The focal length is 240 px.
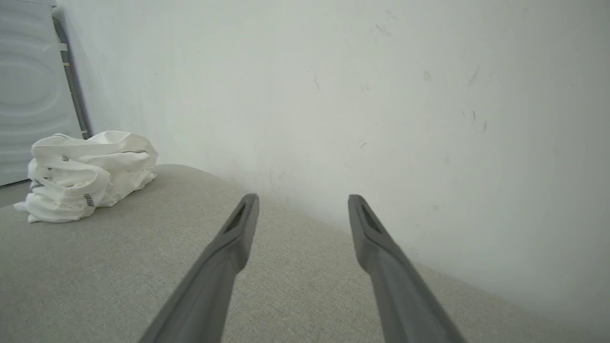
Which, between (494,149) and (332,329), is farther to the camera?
(494,149)

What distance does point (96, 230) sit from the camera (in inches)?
12.60

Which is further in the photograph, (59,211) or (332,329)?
(59,211)

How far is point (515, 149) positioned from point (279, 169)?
45.3 centimetres

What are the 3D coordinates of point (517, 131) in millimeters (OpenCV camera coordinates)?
(297, -54, 313)

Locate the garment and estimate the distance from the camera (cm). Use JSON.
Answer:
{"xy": [86, 173], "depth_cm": 33.7}

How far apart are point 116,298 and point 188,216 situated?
15.5 cm

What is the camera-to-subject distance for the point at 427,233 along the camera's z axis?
1.405ft

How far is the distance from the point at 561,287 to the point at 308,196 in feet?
1.518

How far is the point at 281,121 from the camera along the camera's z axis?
0.544 m

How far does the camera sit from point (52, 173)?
0.334 m

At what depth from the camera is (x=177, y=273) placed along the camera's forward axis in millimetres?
263

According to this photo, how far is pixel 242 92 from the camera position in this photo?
1.922ft

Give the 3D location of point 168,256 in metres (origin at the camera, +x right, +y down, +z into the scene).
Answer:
(-0.166, 0.105, 0.287)

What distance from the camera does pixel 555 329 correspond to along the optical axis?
0.255m

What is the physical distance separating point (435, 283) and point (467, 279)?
0.168 metres

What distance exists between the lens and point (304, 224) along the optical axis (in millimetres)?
401

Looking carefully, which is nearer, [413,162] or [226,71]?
[413,162]
